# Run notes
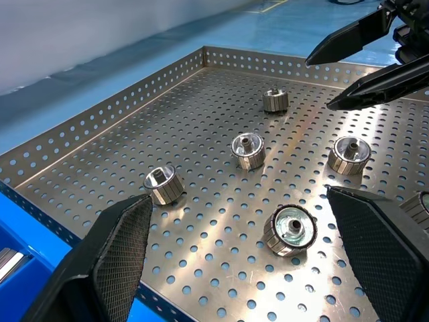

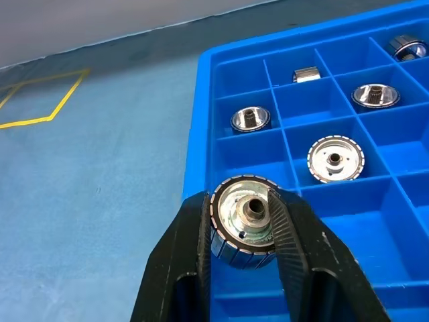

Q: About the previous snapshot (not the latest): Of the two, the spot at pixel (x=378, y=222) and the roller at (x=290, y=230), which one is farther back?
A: The roller at (x=290, y=230)
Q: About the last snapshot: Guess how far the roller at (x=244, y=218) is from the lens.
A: 0.099 m
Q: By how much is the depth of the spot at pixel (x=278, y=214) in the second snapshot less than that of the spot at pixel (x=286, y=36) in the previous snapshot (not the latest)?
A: 0.526 m
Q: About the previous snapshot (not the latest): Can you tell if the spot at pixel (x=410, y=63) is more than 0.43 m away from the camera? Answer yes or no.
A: No
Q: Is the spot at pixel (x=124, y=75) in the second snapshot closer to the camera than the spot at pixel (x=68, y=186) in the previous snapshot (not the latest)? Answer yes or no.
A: No
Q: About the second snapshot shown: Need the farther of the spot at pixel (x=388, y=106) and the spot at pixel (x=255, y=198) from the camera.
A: The spot at pixel (x=388, y=106)
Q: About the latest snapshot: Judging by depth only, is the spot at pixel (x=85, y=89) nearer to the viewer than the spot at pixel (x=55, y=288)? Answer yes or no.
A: No
